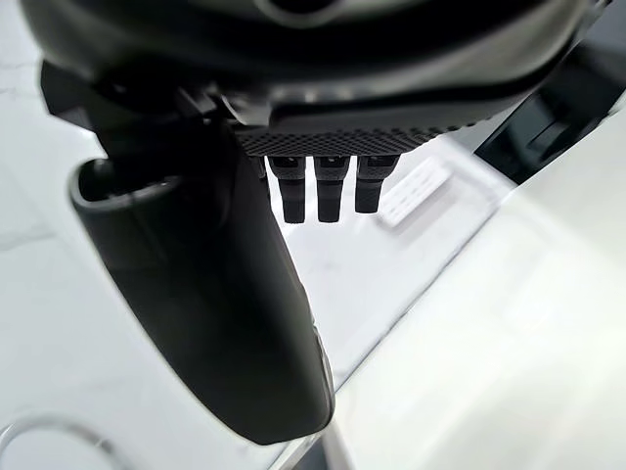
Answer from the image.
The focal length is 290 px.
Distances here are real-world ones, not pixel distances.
**What's the distance between the spot at (525, 278) and the spot at (323, 125)? Round it.**
about 0.58 metres

**What's the distance between the spot at (511, 250) and the spot at (210, 342)? Round it.**
about 0.63 metres

**What's the distance between the spot at (533, 227) and the spot at (36, 264)? Round it.**
about 1.01 metres

**Seen from the camera, which is farther off, the spot at (36, 264) or the spot at (323, 125)?**
the spot at (36, 264)

**Estimate how far from the lens the spot at (533, 227) is. Round it.**
about 0.55 metres

**Give me the range from the camera to the spot at (525, 278). Round it.**
about 0.51 metres

